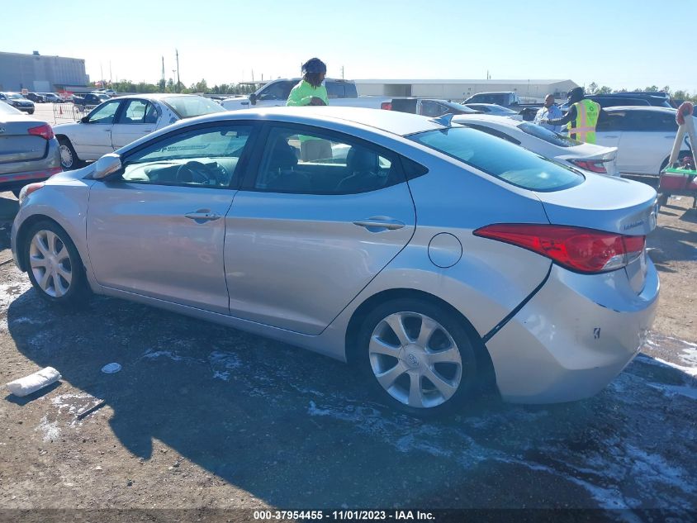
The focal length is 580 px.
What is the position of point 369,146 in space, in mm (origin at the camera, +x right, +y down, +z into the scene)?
(119, -648, 3289)

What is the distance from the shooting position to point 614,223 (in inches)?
110

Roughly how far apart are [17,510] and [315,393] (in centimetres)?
160

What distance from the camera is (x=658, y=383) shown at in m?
3.70

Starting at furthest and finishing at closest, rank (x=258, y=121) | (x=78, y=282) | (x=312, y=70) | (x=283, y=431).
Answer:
(x=312, y=70), (x=78, y=282), (x=258, y=121), (x=283, y=431)

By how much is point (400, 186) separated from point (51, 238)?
9.73 ft

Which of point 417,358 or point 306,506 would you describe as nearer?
point 306,506

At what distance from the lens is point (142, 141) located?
4128mm

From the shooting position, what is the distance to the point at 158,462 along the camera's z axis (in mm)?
2884

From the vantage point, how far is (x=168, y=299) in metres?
4.01

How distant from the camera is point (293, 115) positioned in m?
3.61

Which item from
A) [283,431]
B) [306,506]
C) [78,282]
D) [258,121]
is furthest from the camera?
[78,282]

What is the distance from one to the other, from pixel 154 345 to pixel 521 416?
98.2 inches

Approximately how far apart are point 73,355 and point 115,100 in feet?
27.8

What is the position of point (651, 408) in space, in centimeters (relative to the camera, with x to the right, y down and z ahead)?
(177, 86, 340)

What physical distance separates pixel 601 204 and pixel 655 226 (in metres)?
0.51

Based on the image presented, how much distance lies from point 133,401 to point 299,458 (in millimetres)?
1141

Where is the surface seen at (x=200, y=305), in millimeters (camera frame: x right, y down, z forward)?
(-983, 290, 3867)

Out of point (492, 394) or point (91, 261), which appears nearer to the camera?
point (492, 394)

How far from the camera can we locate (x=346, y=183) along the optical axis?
331 cm

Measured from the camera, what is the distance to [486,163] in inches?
127

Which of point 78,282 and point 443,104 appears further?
point 443,104

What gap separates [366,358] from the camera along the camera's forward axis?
3.30 metres
